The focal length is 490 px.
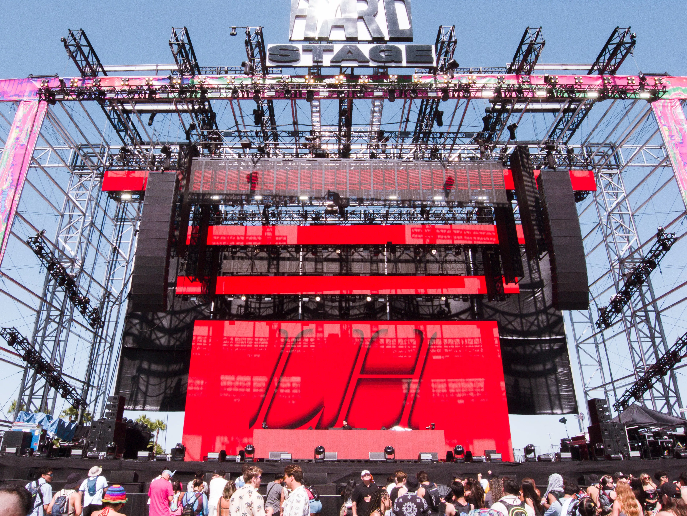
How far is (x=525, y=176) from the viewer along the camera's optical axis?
741 inches

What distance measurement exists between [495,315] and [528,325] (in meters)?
1.74

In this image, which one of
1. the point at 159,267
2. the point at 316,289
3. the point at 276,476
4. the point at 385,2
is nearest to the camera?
the point at 276,476

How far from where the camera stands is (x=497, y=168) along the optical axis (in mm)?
19812

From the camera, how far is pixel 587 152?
2477 centimetres

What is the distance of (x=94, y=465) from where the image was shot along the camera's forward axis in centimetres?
1230

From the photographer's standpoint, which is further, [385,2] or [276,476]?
[385,2]

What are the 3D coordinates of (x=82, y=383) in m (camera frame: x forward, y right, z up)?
(22.61, -12.02, -5.78)

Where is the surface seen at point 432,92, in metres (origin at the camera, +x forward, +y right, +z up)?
(18.66, 3.38, 6.30)

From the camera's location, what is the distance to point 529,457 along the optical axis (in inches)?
729

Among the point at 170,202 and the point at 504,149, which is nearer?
the point at 170,202

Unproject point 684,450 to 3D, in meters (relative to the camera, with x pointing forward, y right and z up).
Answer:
(13.14, 9.12, -5.14)

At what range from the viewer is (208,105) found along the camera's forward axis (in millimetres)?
20656

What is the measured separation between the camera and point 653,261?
19703 millimetres

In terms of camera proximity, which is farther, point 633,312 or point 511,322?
point 511,322

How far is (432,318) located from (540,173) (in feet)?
35.1

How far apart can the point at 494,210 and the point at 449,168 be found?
14.9ft

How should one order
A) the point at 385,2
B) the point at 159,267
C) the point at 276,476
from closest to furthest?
1. the point at 276,476
2. the point at 159,267
3. the point at 385,2

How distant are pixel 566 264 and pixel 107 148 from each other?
813 inches

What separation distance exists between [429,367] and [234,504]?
1797 cm

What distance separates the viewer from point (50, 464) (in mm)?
12258

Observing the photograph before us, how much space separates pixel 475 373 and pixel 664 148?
11.8 meters

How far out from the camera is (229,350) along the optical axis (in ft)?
72.6
